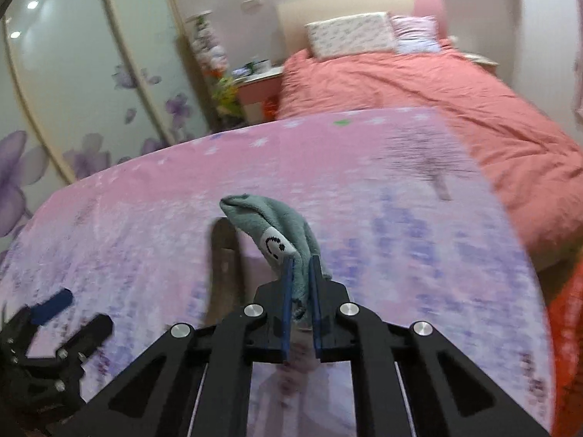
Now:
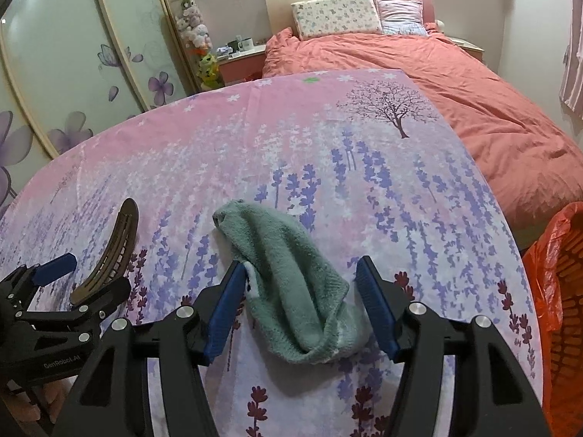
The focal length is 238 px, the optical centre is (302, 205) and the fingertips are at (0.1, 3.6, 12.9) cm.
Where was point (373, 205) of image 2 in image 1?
[419, 287]
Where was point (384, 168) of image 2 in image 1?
[429, 242]
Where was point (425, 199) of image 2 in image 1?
[469, 276]
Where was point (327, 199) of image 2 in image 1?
[374, 281]
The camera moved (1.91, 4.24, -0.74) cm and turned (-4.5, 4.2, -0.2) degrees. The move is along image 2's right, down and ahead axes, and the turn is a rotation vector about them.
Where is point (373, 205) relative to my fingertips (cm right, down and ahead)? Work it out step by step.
Same point in image 1: (419, 287)
Lens distortion: too large to triangulate
Estimated depth: about 15.1 cm
Right of the camera = (x - centre x) * depth / focal length = (373 - 302) * 15.1 / 238 = 4.5 cm
Down from the camera = (y - centre y) * depth / focal length = (205 - 205) * 15.1 / 238 = 0.0 cm
From the fingertips = (right, down, depth) - fingertips = (4.5, 0.0, 15.1) - (0.1, 3.6, 12.9) = (4.4, -3.6, 2.2) cm
Between the fingers? no
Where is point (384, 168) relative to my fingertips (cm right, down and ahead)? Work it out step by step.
Same point in image 1: (429, 242)
Lens distortion: too large to triangulate
Estimated depth: about 17.1 cm
Right of the camera: about 6.2 cm
Down from the camera: about -2.8 cm
From the fingertips = (right, down, depth) - fingertips = (6.2, -2.8, 17.1) - (0.1, 3.6, 12.9) = (6.1, -6.4, 4.2) cm
Between the fingers? no
